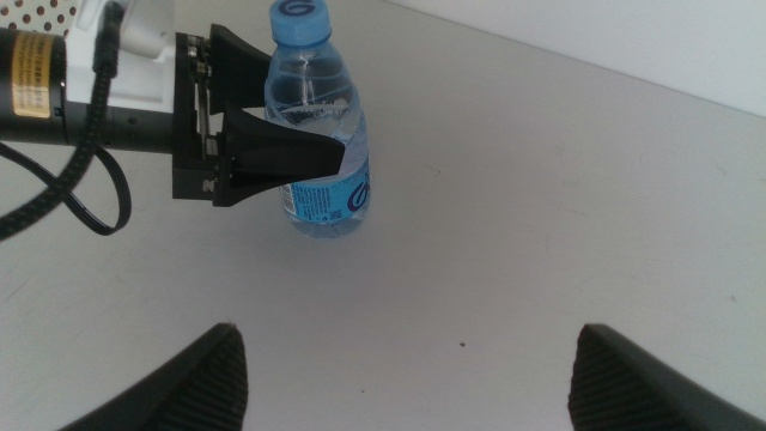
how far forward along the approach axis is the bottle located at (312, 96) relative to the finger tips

8.2 inches

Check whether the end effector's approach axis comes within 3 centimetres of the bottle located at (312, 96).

No

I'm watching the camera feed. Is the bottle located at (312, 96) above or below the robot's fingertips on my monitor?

Above

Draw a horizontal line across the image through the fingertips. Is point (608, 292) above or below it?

Above

